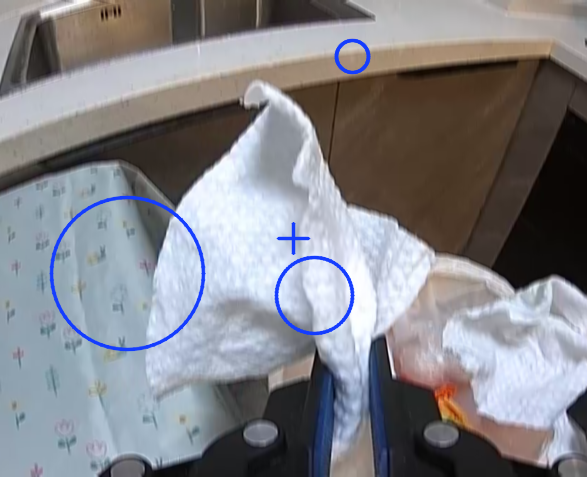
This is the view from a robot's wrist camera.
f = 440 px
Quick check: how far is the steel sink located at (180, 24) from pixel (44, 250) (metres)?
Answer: approx. 0.662 metres
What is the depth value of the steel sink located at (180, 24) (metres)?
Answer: approx. 0.835 metres
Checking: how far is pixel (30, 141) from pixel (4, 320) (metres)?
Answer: approx. 0.194 metres
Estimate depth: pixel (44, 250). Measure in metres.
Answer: approx. 0.362 metres
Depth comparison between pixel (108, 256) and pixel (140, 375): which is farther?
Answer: pixel (108, 256)
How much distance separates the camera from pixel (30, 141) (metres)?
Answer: approx. 0.398 metres
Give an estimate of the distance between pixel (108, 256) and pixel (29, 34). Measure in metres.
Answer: approx. 0.574 metres
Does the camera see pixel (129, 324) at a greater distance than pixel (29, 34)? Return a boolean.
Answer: false
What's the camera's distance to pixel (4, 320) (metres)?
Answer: approx. 0.309 metres
